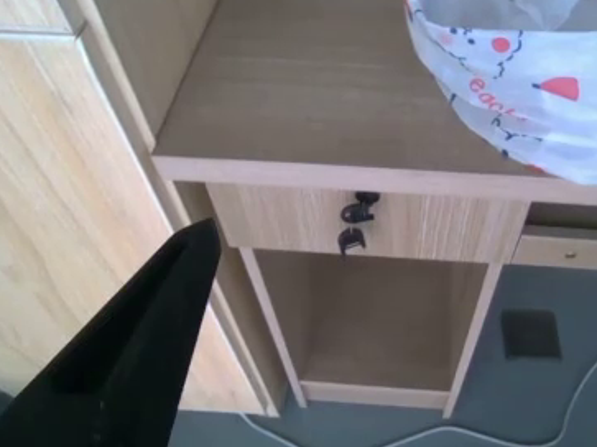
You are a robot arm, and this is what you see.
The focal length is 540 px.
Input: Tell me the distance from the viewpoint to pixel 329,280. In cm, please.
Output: Pixel 329,280 sits about 104.2 centimeters away.
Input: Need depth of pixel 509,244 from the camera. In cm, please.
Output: About 51.3 centimeters.
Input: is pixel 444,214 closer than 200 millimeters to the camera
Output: no
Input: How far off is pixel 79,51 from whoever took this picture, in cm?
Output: Depth: 39.8 centimeters.
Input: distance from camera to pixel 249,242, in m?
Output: Depth: 0.573 meters.
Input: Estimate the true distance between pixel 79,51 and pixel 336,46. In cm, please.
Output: Best guess: 23.9 centimeters.
